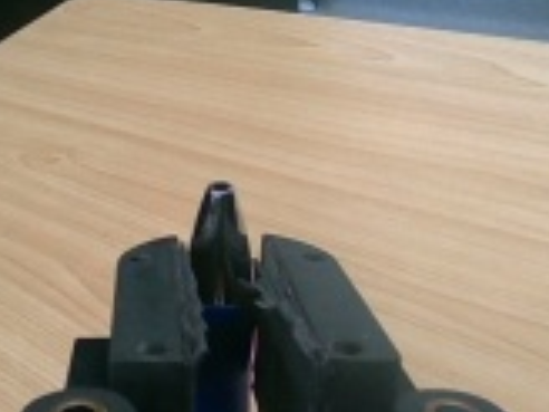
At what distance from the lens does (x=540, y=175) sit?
34.4 cm

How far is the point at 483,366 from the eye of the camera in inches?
10.34

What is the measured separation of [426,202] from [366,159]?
0.145ft

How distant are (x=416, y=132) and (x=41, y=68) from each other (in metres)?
0.267

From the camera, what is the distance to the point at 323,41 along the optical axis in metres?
0.475

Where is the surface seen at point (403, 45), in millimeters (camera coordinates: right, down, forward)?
(74, -95, 458)

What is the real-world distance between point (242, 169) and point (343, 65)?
11.2 cm

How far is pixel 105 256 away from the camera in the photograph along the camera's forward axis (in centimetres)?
33.1

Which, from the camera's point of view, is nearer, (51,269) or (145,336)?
(145,336)

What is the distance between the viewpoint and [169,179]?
37.5 cm

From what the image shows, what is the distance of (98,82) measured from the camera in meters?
0.472

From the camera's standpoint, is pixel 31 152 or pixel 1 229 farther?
pixel 31 152

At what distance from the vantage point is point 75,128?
0.429m

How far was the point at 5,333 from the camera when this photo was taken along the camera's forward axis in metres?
0.297

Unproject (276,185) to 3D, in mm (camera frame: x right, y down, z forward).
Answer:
(0, -9, 359)

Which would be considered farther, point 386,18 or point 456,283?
point 386,18

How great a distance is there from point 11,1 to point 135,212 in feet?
3.685
